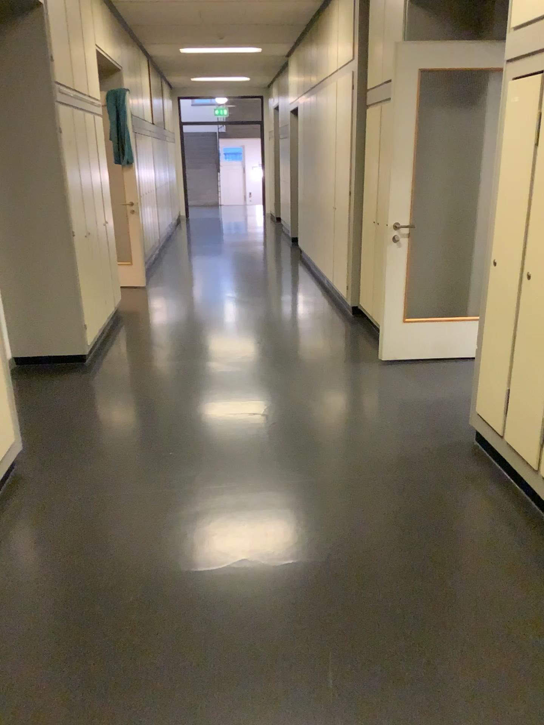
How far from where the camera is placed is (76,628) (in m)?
1.99

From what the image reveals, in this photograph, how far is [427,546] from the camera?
2.35m

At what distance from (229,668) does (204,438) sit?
159 centimetres

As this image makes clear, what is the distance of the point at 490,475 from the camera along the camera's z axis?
9.34 feet

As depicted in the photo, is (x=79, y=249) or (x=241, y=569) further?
(x=79, y=249)

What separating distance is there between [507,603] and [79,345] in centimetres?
348

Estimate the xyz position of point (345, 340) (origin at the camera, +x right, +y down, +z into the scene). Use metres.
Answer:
(0.61, -0.12, 4.91)

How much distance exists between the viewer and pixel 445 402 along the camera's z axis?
145 inches

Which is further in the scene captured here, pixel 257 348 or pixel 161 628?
pixel 257 348

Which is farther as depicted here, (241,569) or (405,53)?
(405,53)

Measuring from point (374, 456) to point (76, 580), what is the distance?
154 centimetres

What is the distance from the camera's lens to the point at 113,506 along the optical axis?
2.68 meters

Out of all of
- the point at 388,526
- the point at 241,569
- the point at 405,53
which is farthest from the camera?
the point at 405,53

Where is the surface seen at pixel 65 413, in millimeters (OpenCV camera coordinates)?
(-1252, 359, 3652)

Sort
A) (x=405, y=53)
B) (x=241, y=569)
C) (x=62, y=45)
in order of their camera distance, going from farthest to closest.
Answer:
(x=62, y=45) > (x=405, y=53) > (x=241, y=569)

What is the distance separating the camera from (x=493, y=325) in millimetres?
2848

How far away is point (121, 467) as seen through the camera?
3.02 meters

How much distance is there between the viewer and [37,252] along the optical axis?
430cm

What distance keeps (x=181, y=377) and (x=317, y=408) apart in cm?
108

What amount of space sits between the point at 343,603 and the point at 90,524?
3.72 ft

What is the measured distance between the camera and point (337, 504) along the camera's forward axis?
2658 mm

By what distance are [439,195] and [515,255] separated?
187 cm

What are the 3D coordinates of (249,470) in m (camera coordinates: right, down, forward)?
(-0.11, 0.57, 2.97)
